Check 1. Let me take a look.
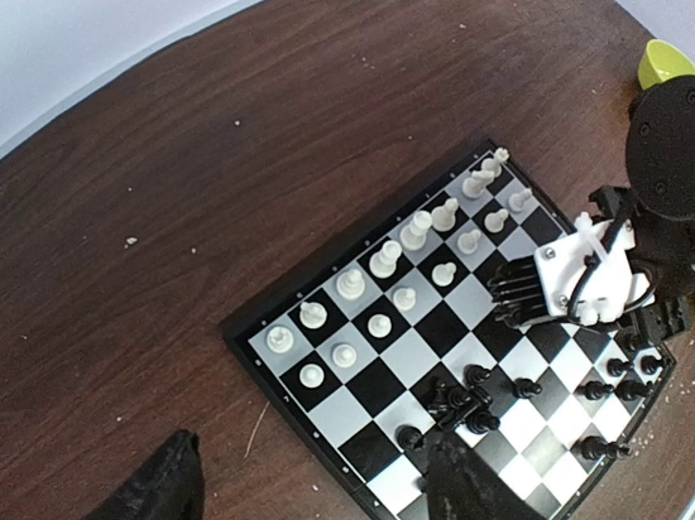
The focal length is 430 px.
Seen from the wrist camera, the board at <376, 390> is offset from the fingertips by 4.1 centimeters right.
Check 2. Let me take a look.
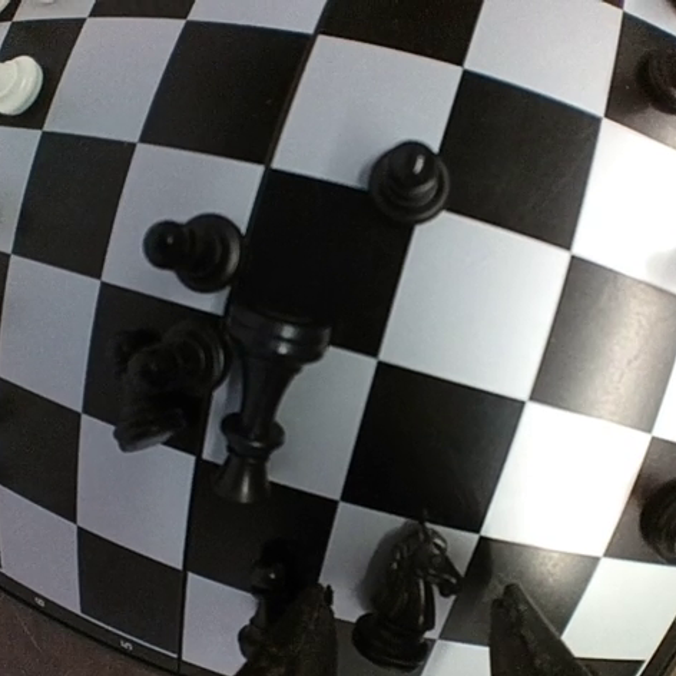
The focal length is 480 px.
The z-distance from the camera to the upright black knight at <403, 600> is 9.3 centimeters.
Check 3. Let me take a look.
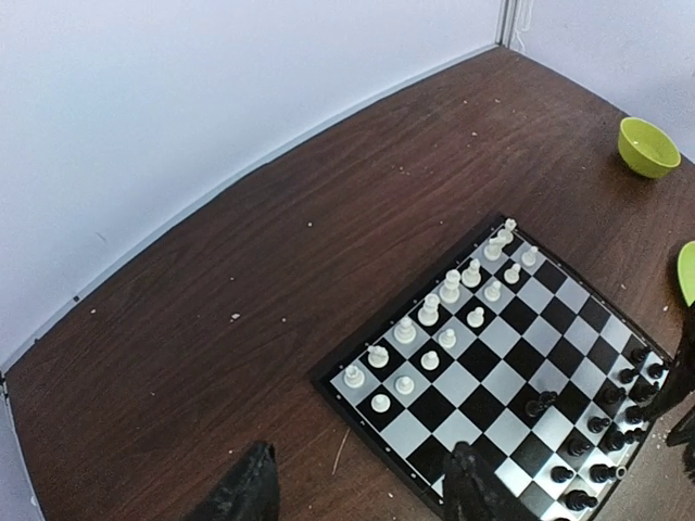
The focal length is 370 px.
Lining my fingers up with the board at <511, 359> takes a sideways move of 14.0 centimeters right.
